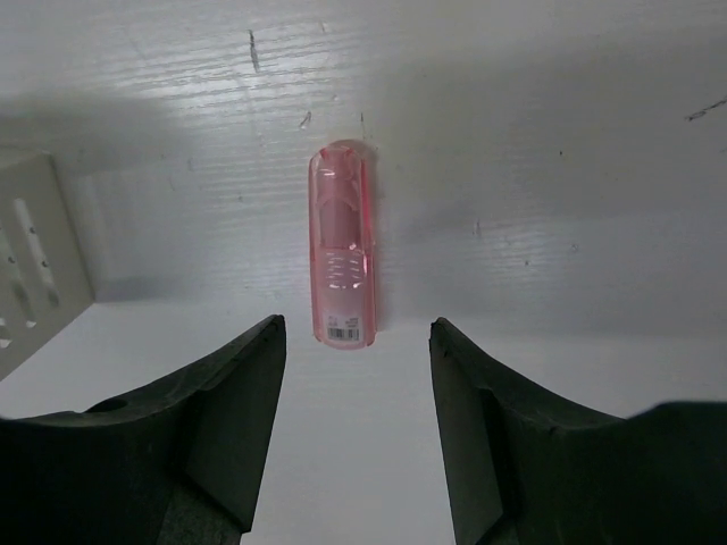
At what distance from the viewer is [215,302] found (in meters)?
0.204

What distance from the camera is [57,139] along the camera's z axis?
175mm

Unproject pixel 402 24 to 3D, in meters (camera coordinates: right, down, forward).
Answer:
(0.009, -0.077, 0.139)

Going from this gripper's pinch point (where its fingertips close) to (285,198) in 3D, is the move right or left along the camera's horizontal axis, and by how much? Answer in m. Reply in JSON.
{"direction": "left", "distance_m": 0.028}

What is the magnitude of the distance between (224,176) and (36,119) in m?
0.076

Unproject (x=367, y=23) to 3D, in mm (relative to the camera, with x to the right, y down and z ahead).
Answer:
(-2, -78, 141)

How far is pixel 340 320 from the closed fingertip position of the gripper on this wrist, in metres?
0.035

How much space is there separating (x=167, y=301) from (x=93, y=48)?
0.107 meters

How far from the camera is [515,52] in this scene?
0.139 m

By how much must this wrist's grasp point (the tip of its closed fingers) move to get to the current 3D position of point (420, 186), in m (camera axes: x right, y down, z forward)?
(0.023, -0.049, 0.015)

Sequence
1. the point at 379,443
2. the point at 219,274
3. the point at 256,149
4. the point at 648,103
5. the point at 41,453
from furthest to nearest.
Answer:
1. the point at 379,443
2. the point at 219,274
3. the point at 256,149
4. the point at 648,103
5. the point at 41,453

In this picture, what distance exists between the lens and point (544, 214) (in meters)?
0.163

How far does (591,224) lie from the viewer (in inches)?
6.41

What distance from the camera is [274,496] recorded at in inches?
10.76

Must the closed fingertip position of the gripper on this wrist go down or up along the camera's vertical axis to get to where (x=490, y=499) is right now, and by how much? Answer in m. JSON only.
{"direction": "down", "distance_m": 0.018}

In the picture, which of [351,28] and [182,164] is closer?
[351,28]

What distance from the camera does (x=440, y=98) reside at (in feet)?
0.488

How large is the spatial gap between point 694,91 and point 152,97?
0.183 m

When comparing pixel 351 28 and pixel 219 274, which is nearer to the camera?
pixel 351 28

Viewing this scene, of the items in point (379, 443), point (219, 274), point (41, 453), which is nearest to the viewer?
point (41, 453)

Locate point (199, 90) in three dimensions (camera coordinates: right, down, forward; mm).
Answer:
(-62, -64, 158)

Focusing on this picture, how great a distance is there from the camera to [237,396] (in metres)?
0.100

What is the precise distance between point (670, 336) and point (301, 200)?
0.160 metres

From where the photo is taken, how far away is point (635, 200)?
15.7 centimetres

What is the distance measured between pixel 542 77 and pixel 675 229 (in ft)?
0.245

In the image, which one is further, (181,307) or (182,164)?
(181,307)

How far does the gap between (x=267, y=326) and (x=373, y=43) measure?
0.314ft
